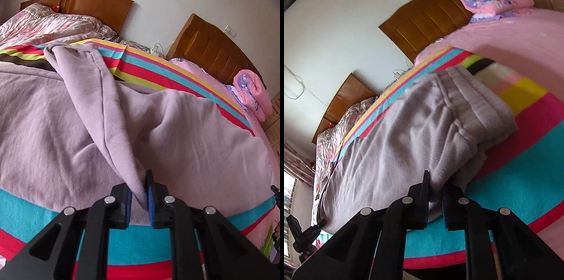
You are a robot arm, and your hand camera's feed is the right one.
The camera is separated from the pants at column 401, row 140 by 19 cm.
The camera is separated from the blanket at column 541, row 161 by 8 cm.
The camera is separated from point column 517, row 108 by 13 cm.
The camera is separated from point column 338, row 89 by 142 cm.
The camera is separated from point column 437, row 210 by 11 cm.
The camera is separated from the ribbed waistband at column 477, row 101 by 14 cm.
